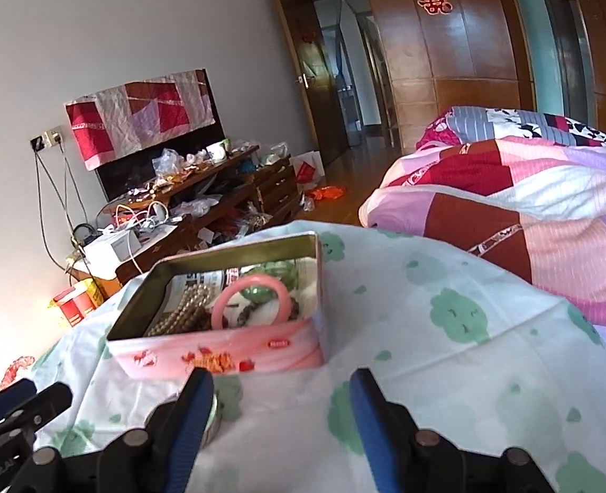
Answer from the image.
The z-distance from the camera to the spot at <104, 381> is 259 mm.
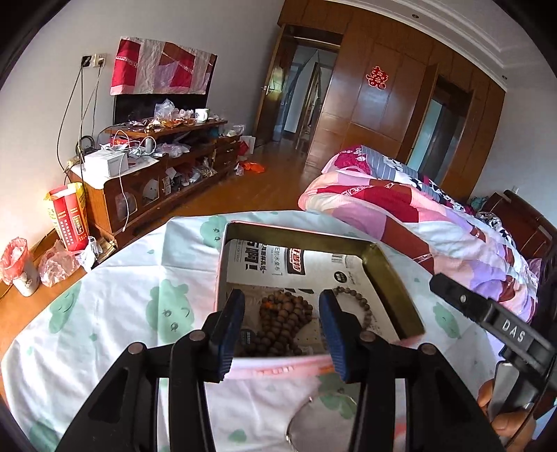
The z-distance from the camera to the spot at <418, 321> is 175 mm.
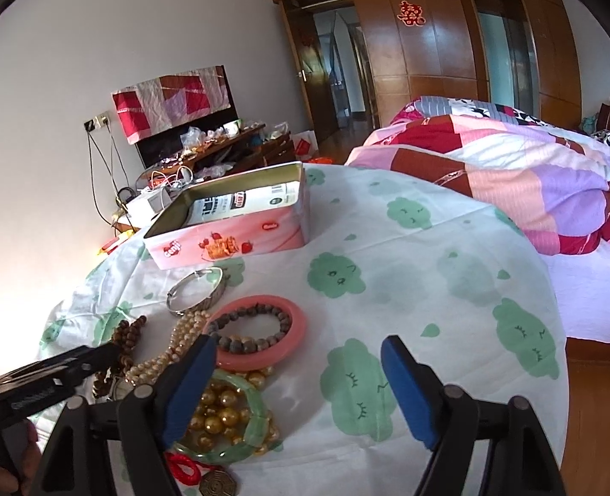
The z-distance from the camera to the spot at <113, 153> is 1169 mm.
